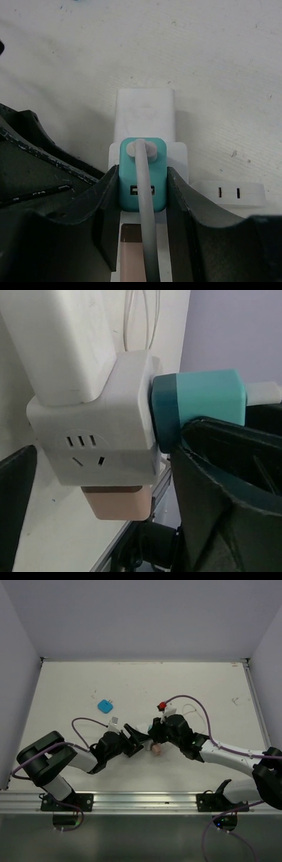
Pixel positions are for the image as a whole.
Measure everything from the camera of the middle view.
The forward distance from the fingertips along the gripper's pointing direction to the teal plug at (200, 405) is 0.3 inches.
The approach-axis offset between the TCP and the white plug block at (58, 332) is 0.4 inches.
Among the tan plug at (118, 500) and the white cube socket at (94, 437), the end effector's fingertips are closer to the white cube socket.
